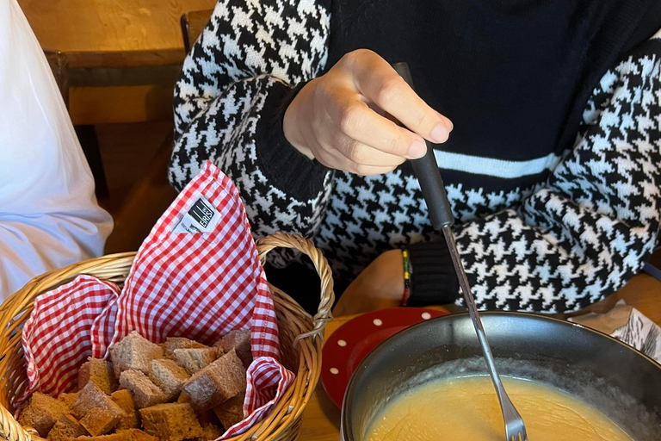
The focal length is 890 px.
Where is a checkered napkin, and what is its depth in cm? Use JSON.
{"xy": [170, 299], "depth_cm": 77.8}
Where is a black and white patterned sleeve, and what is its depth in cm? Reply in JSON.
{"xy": [578, 208], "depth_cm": 93.8}
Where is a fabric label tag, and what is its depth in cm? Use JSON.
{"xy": [199, 218], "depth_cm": 74.8}
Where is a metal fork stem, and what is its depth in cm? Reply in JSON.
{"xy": [473, 313], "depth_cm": 61.6}
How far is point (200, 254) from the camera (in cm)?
76.5
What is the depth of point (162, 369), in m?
0.704
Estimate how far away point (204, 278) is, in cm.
76.9
